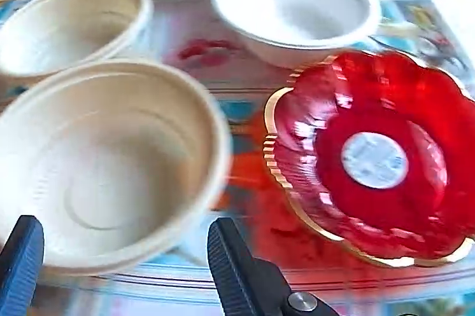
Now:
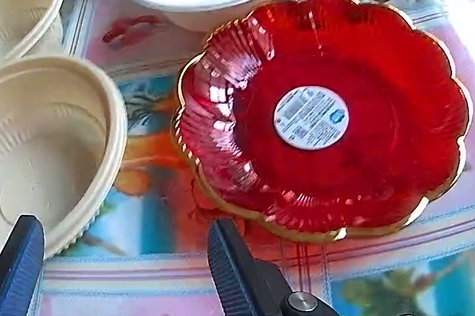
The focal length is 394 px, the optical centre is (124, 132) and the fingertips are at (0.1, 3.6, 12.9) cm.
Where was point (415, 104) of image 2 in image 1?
[460, 161]
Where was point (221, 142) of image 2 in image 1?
[305, 171]
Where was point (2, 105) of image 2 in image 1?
[86, 103]
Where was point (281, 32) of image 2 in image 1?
[357, 81]
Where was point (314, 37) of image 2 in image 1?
[383, 90]
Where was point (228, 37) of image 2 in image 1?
[314, 77]
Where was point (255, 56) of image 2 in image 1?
[335, 99]
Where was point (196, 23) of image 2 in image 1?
[277, 57]
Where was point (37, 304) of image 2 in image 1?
[107, 307]
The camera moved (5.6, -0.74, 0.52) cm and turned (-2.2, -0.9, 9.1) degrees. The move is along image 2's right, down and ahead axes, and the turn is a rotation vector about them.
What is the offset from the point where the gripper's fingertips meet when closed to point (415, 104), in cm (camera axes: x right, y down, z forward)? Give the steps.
Same point in image 1: (460, 161)
Lens distortion: too large to triangulate
Depth by eye ≈ 17.5 cm
Right of the camera ≈ 16.2 cm
Down from the camera ≈ -1.6 cm
Offset = (right, down, depth) - fingertips = (16.2, -1.6, 17.5) - (0.1, 3.6, 12.9) = (16.1, -5.2, 4.6) cm
Would closing now pinch that exact spot? no
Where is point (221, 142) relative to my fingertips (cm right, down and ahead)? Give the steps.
Same point in image 1: (305, 171)
Lens distortion: too large to triangulate
Depth by eye ≈ 19.8 cm
Right of the camera = (x - centre x) * depth / focal length = (221 - 124) * 19.8 / 394 = 4.9 cm
Down from the camera = (y - centre y) * depth / focal length = (142 - 132) * 19.8 / 394 = 0.5 cm
Offset = (right, down, depth) - fingertips = (4.9, 0.5, 19.8) - (0.1, 3.6, 12.9) = (4.8, -3.1, 6.9) cm
Would closing now pinch that exact spot? no
